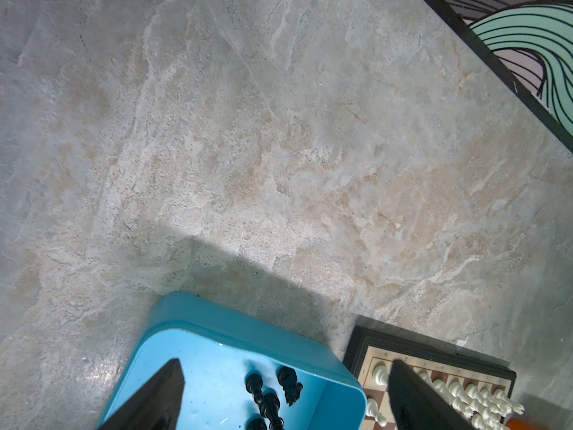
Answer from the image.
Question: Holding the white pawn located at (375,410) in place, would the gripper need a rightward shift to come in line with it? (yes/no)
Answer: yes

Question: Relative to the white pawn located at (375,410), which way is the black pawn located at (289,382) in the photo: right or left?
Answer: left

